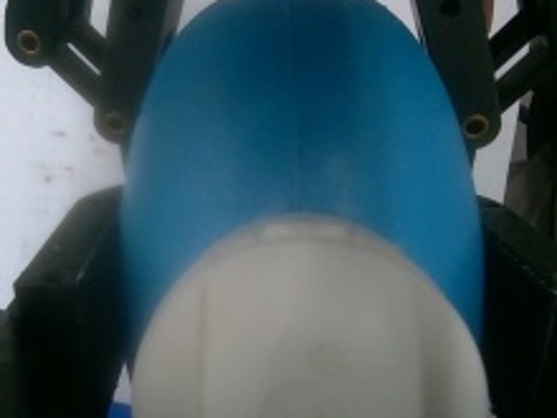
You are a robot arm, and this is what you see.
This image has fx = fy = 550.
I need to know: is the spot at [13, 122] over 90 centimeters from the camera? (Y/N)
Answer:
N
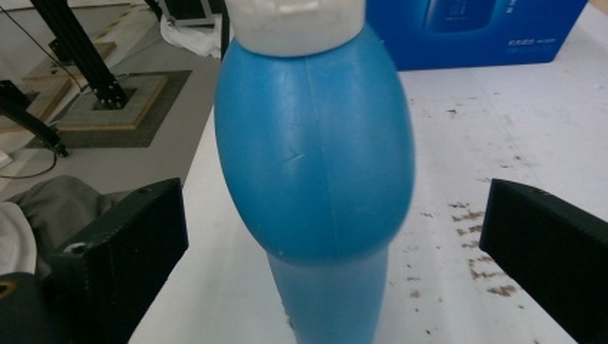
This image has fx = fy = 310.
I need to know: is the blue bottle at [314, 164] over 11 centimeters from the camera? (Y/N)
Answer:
N
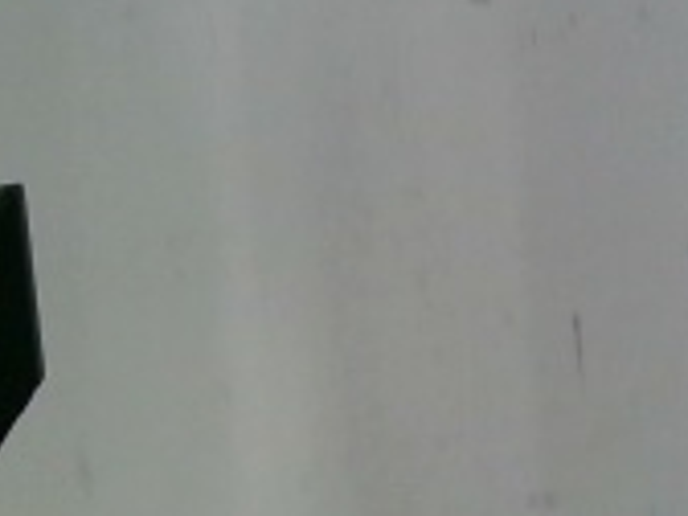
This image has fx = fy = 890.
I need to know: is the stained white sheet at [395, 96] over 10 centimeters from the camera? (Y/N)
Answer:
Y
